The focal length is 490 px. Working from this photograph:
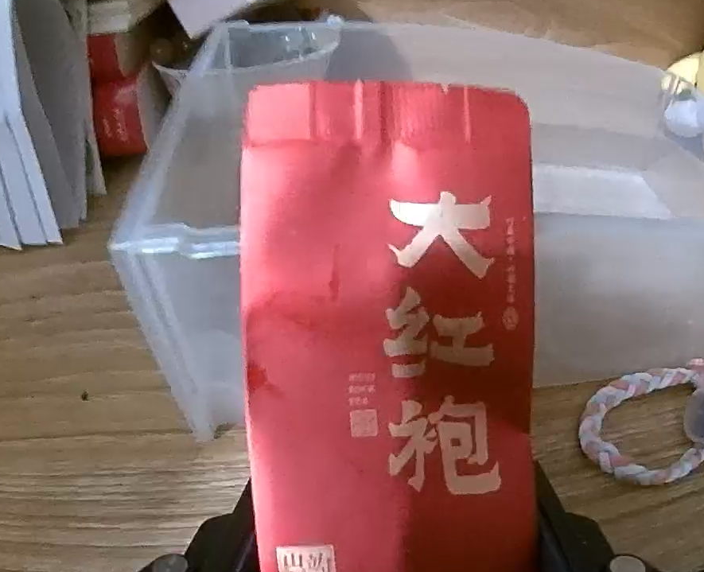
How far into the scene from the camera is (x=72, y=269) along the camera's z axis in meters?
0.197

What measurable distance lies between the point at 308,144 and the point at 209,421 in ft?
0.292

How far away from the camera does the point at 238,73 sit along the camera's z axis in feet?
0.707

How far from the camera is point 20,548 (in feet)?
0.361

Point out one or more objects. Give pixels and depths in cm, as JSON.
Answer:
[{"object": "frosted plastic bin", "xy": [679, 281], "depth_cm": 11.9}]

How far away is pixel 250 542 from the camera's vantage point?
8.1 cm

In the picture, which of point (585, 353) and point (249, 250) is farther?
point (585, 353)

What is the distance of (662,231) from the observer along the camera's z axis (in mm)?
102

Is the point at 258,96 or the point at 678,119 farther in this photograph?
the point at 678,119

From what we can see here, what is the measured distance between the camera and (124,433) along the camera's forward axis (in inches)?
5.59

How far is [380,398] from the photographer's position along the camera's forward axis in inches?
3.36

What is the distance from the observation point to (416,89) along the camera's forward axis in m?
0.086

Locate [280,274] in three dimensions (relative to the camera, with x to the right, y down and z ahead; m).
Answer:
(-0.013, -0.002, 0.086)

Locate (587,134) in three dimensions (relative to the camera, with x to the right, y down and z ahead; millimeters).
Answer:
(135, -93, 255)

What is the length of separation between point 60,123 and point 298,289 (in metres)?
0.180

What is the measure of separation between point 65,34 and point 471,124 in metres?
0.195
